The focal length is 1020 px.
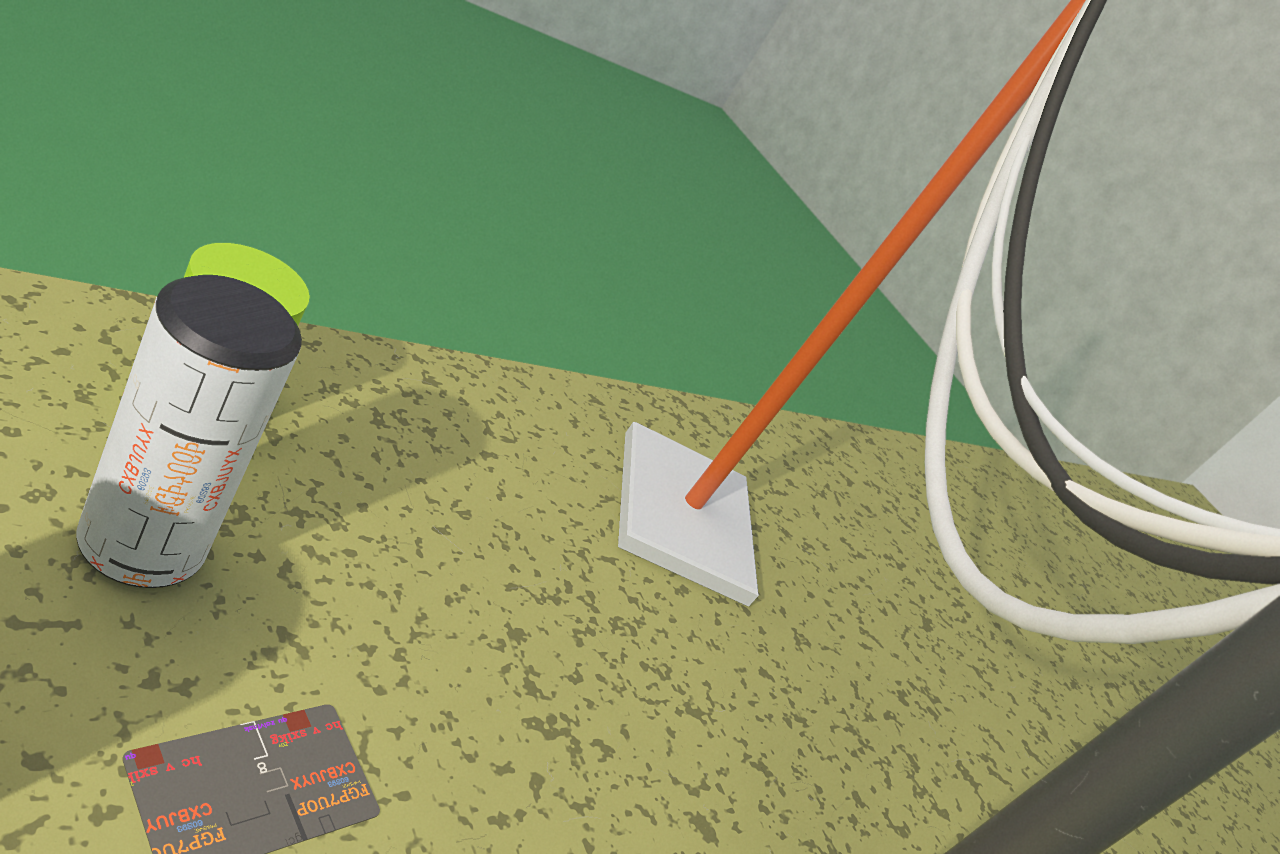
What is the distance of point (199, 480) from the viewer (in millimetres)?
397

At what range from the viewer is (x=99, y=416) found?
1.601ft

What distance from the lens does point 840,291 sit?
3.315m

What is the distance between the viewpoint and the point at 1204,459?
2680 millimetres

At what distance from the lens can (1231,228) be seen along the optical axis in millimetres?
2688

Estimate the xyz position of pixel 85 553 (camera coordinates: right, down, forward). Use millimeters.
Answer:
(-230, 52, 422)

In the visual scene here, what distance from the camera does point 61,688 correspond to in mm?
382

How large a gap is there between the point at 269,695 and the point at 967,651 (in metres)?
0.517

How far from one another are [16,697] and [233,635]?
85 millimetres

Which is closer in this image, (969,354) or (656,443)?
(969,354)

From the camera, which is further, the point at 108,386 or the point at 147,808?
the point at 108,386

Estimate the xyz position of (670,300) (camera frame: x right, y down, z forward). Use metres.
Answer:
(0.076, -0.317, 2.551)

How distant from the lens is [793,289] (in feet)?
10.142

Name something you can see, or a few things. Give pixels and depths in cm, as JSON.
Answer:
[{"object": "can", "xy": [186, 428], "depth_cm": 37.9}]

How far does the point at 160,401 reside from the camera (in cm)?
37.4

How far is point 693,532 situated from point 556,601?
12.5 centimetres

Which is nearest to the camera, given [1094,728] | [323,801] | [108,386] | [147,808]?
[147,808]

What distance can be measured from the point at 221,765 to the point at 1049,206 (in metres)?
3.153
